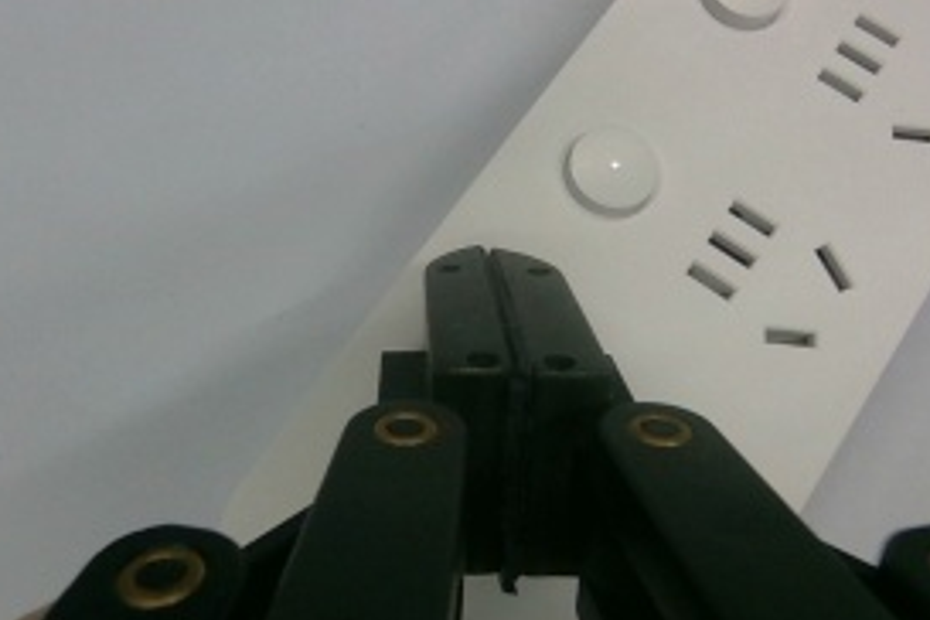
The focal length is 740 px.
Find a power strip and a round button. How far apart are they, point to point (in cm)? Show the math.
Power strip: pixel (802, 148), depth: about 12.3 cm
Round button: pixel (614, 168), depth: about 12.1 cm
Difference in the image plane: about 3.2 cm
Depth difference = 12.3 - 12.1 = 0.2 cm
Distance = sqrt(difference in the image plane^2 + depth difference^2) = sqrt(3.2^2 + 0.2^2) = 3.2 cm
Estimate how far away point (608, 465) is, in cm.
7.3
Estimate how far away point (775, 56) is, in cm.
12.8
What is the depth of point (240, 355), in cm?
14.3
